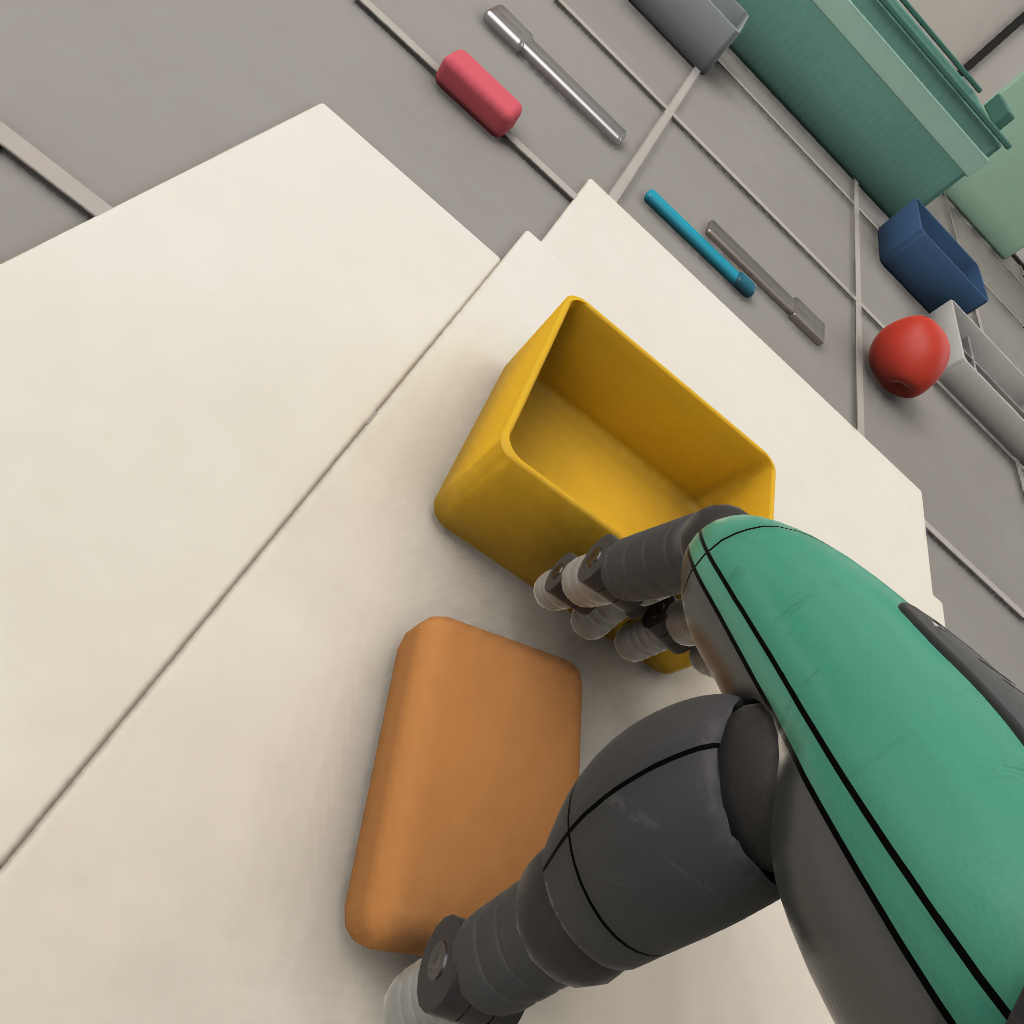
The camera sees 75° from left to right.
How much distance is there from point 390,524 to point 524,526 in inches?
1.82

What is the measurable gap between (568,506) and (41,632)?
144 millimetres

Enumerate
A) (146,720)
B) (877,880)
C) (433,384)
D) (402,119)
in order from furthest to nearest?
(402,119) → (433,384) → (146,720) → (877,880)

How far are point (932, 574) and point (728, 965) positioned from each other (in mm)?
341

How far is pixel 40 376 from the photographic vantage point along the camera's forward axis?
0.617 feet

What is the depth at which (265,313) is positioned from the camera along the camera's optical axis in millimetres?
241

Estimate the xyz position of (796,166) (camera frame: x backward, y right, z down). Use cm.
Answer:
(-74.8, 31.8, -38.6)

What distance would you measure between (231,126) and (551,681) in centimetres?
26.1

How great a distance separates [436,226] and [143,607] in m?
0.226

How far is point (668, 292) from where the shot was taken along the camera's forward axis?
426 millimetres

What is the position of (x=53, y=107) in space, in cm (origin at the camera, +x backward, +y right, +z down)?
(-23.6, -16.1, -14.2)

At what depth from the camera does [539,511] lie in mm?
218

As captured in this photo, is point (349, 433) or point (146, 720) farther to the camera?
point (349, 433)

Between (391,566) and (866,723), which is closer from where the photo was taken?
(866,723)

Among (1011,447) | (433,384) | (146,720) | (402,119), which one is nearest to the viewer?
(146,720)

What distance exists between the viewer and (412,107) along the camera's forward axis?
1.197 feet

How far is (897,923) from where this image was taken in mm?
65

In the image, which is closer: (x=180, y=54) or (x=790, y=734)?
(x=790, y=734)

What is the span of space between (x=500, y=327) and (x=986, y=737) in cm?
27.0

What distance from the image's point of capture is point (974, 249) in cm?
114.2

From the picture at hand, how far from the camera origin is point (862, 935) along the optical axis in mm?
67

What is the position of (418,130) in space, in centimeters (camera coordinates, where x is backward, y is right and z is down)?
(-35.8, -5.0, -20.4)

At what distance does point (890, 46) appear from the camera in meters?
0.767
